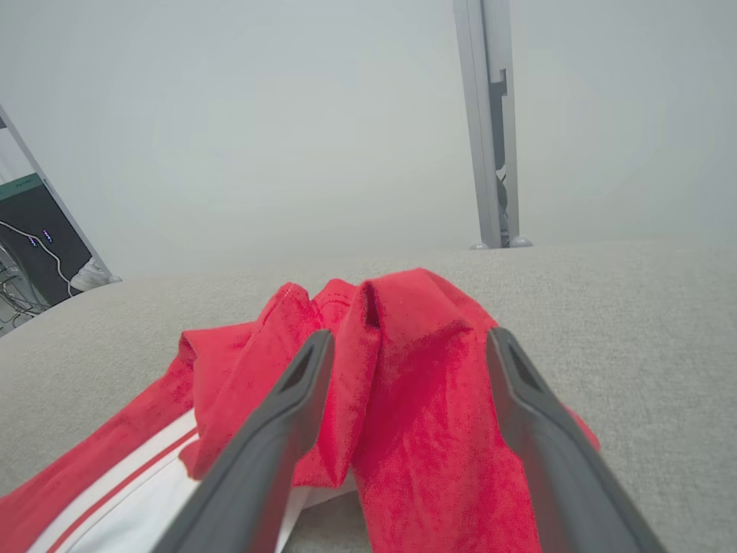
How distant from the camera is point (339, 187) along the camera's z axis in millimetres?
725

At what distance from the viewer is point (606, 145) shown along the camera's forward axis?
543 mm

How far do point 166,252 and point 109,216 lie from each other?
0.513 feet

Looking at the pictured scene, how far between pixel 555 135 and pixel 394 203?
28.4 centimetres

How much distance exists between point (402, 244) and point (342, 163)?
0.598 ft

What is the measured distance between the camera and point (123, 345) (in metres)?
0.373

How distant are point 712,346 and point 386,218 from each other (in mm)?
578

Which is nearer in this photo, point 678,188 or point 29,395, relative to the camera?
point 29,395

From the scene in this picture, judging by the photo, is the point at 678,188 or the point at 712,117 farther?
the point at 678,188

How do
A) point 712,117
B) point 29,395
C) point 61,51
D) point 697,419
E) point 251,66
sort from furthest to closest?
point 61,51 > point 251,66 > point 712,117 > point 29,395 > point 697,419

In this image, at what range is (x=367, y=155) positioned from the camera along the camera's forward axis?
2.217 feet

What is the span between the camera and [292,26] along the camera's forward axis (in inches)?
24.21

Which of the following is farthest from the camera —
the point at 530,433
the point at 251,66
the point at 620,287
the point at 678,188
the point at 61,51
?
the point at 61,51

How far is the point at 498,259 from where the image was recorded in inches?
14.12

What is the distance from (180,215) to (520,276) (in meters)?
0.805

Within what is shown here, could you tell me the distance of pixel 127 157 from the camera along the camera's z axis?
0.855 meters

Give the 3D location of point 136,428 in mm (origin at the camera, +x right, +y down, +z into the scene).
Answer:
(-130, 85, 216)

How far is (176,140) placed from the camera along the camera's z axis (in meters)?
0.792

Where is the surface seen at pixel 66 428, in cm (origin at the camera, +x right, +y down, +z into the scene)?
(-21.6, 10.9, 27.7)

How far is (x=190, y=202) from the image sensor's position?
33.95 inches

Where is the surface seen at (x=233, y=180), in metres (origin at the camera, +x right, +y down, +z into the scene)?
(-0.267, -0.188, 0.797)

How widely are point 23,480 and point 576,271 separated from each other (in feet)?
1.373

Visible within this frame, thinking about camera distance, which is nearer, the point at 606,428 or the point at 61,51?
the point at 606,428
